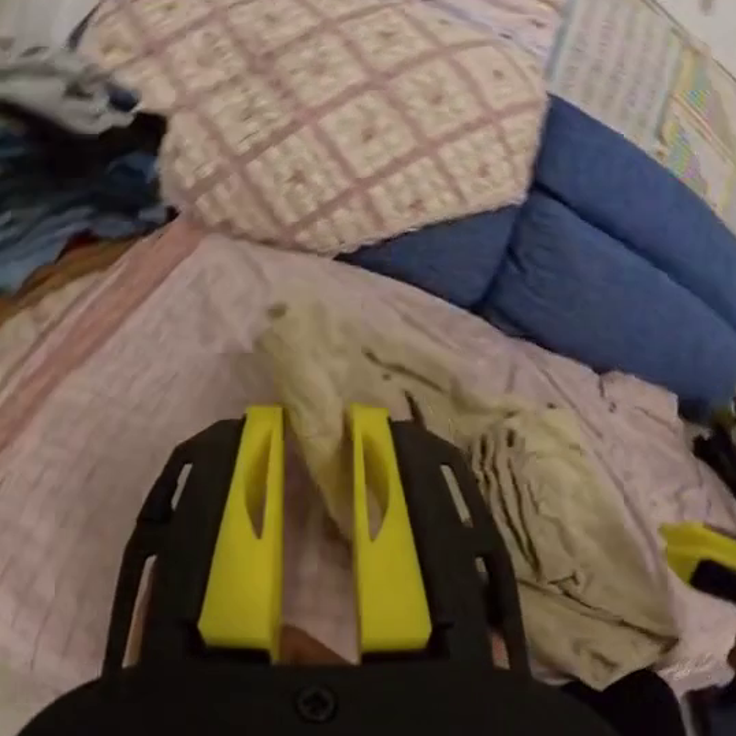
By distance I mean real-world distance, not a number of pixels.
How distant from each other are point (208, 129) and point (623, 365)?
167.9 centimetres

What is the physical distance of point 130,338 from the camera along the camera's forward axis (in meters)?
0.608

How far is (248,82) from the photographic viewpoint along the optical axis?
958mm

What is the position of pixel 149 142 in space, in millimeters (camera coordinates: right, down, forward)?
(-582, -646, 870)

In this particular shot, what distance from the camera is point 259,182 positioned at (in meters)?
1.029

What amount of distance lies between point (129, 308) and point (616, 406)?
149.3 centimetres

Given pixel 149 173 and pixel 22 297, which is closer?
pixel 22 297

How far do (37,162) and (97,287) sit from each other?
306 millimetres

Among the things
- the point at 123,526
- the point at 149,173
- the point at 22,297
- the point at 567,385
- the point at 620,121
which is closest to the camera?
the point at 123,526

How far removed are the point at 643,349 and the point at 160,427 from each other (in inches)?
65.98

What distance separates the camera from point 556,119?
3.859 ft

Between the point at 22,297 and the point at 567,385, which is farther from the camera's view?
the point at 567,385

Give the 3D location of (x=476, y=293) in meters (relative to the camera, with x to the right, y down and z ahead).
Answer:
(0.387, -0.267, 1.343)

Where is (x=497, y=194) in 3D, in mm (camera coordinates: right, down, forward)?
(419, -556, 1152)

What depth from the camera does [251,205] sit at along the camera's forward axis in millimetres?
1064

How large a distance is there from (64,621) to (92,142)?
90.1cm

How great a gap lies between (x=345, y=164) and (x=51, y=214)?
777 millimetres

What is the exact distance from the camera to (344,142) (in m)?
1.024

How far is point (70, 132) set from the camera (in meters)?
0.558

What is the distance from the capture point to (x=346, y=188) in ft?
3.490

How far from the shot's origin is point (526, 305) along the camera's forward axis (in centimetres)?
130.7

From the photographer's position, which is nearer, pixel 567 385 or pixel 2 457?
pixel 2 457

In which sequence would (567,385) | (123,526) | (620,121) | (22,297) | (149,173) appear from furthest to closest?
(620,121)
(567,385)
(149,173)
(22,297)
(123,526)
